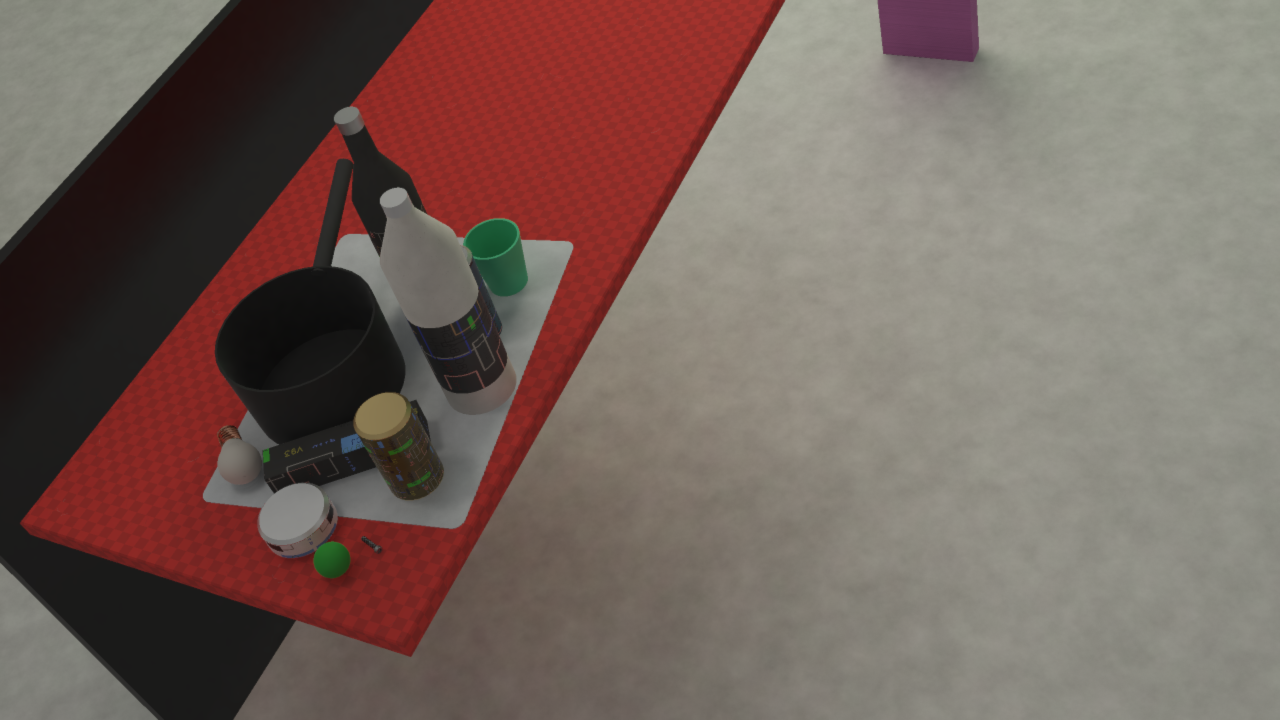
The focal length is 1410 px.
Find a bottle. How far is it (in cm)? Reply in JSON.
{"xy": [444, 307], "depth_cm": 154.3}
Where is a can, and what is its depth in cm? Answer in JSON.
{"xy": [399, 446], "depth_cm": 153.8}
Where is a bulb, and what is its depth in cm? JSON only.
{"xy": [237, 457], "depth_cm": 164.9}
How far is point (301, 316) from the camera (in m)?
1.79
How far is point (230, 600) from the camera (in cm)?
226.8
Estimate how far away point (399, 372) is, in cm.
172.4
